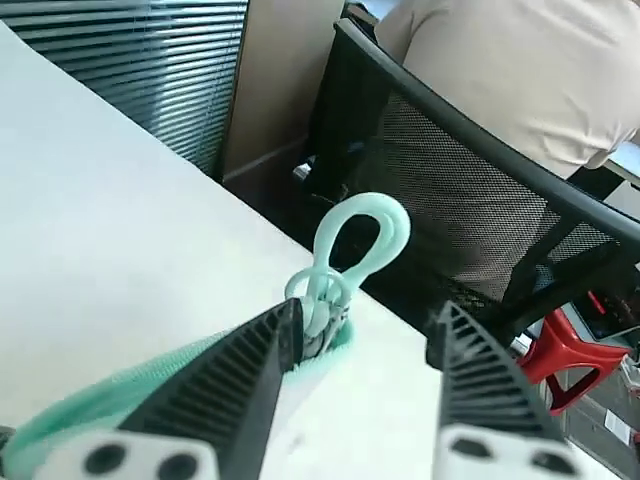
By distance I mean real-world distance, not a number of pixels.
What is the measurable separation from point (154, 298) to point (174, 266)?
0.131ft

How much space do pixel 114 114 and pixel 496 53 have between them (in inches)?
20.21

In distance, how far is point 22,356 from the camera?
0.322 meters

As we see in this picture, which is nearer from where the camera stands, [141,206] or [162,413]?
[162,413]

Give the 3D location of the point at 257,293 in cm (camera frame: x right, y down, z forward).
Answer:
(-7.0, 5.2, 44.1)

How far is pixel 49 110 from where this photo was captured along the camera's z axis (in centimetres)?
49.3

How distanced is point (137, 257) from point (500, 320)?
524 mm

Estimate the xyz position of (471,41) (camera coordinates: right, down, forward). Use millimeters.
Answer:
(203, -284, 646)

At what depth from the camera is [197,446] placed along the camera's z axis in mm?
76

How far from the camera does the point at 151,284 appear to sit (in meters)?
0.402

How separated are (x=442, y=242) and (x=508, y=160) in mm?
163

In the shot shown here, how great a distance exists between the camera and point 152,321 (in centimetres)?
38.0

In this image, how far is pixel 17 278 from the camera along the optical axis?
0.358 m

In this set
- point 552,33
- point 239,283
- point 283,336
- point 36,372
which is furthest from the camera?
point 552,33

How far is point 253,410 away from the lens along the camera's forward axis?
93 mm

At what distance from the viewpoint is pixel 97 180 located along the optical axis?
0.455m

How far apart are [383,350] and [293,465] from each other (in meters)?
0.150

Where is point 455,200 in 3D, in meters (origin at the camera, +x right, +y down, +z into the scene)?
(0.171, -0.054, 0.611)

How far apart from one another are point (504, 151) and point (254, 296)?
0.331 m

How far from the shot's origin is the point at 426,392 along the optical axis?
449mm

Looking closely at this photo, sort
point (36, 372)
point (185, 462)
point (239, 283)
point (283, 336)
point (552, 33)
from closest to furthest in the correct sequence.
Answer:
point (185, 462)
point (283, 336)
point (36, 372)
point (239, 283)
point (552, 33)

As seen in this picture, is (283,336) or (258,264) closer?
(283,336)

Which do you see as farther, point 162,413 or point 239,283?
point 239,283
